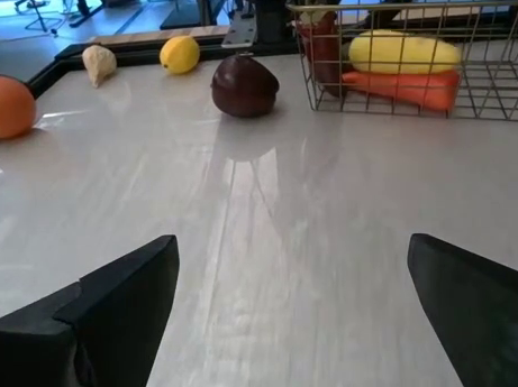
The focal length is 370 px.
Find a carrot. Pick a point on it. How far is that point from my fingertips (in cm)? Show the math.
Where the fingertips would meet: pixel (293, 253), depth ≈ 11.0 cm
Carrot: pixel (427, 90), depth ≈ 38.2 cm
Forward = object depth - fingertip depth = 38.2 - 11.0 = 27.2 cm
Right of the fingertips ≈ 16.7 cm
Down from the fingertips ≈ -12.4 cm
Straight-line distance = √(forward² + right² + down²) = √(27.2² + 16.7² + (-12.4)²) = 34.2 cm
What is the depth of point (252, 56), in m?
0.570
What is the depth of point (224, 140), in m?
0.399
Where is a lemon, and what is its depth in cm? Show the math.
Location: (180, 51)
Edge pixels: (160, 54), (199, 54)
Apparent size = 199 - 160 = 39 px
Physical size ≈ 5.7 cm
Distance from the camera = focal length × physical size / apparent size = 370 × 5.7 / 39 = 54.1 cm
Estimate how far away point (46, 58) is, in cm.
303.1
